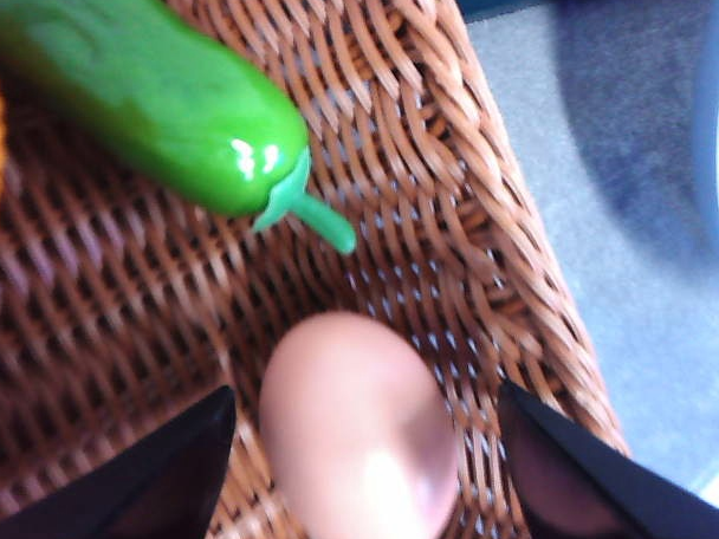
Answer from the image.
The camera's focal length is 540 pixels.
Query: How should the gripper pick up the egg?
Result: Gently, closing slowly around its sides.
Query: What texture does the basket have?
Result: A woven wicker texture.
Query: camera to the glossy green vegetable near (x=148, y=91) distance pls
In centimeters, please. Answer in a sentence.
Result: The camera sees the glossy green vegetable near (x=148, y=91) at a depth of 10.3cm.
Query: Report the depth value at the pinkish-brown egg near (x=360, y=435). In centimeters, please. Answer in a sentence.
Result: The estimated depth of the pinkish-brown egg near (x=360, y=435) from the camera is 11.5cm.
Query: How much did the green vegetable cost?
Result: Can't tell from the photo.
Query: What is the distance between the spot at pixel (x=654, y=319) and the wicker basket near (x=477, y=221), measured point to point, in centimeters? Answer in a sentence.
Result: As the crow flies, the spot at pixel (x=654, y=319) to the wicker basket near (x=477, y=221) is 15.2cm.
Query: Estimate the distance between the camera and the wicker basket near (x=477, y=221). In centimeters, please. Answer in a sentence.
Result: From where the picture was taken, the wicker basket near (x=477, y=221) is about 11.7cm away.
